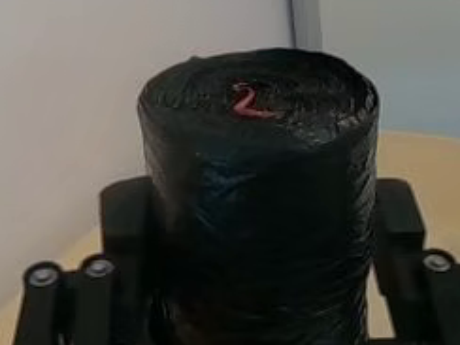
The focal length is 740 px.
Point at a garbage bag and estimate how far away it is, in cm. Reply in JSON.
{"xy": [257, 176], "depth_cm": 13.7}
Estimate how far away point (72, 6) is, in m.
0.495
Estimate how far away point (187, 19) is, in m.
0.620
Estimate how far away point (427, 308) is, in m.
0.149
